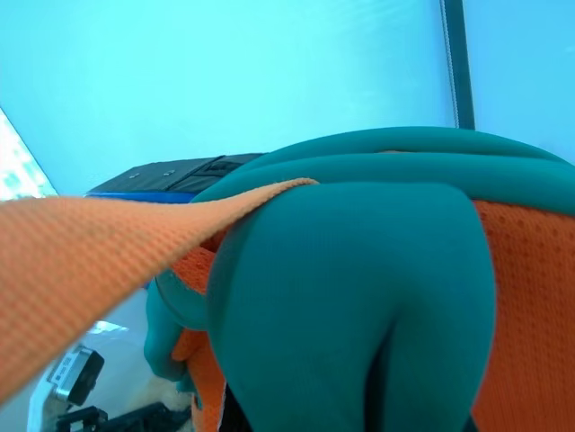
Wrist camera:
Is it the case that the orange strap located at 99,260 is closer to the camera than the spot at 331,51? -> yes
